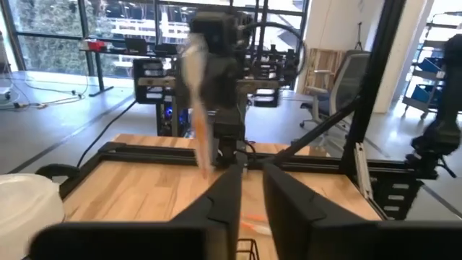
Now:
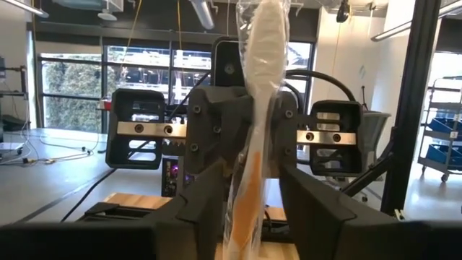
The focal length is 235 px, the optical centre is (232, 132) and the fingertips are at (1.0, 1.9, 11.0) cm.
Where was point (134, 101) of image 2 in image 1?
[144, 63]
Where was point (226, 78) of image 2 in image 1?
[211, 45]
